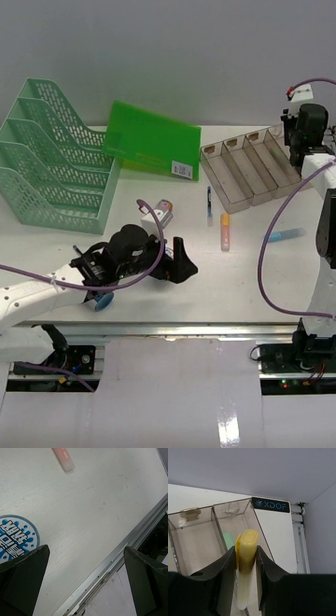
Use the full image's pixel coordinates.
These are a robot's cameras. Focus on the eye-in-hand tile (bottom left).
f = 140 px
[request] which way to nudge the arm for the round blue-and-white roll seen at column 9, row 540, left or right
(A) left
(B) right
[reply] (A)
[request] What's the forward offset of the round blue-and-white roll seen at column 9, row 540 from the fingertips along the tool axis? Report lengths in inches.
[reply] 0.5 inches
